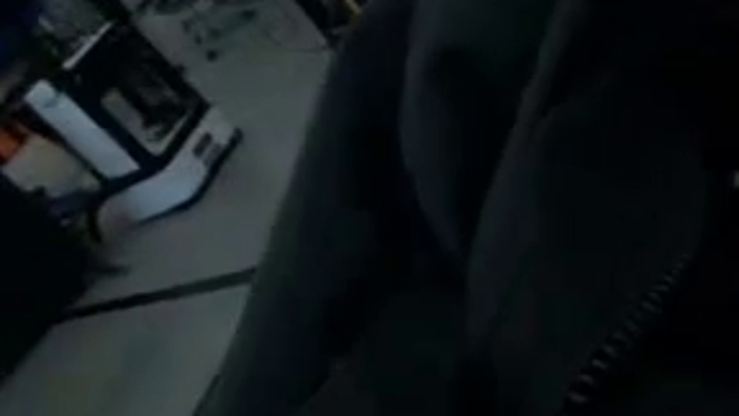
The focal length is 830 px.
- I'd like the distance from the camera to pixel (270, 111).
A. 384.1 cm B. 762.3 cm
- A.
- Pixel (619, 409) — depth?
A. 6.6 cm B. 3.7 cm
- A.
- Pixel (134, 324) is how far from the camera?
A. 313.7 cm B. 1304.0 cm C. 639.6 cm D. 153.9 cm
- A.
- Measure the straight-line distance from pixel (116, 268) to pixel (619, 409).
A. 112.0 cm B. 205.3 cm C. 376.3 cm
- C.
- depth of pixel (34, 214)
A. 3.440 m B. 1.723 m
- A.
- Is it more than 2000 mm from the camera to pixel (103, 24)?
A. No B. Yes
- B.
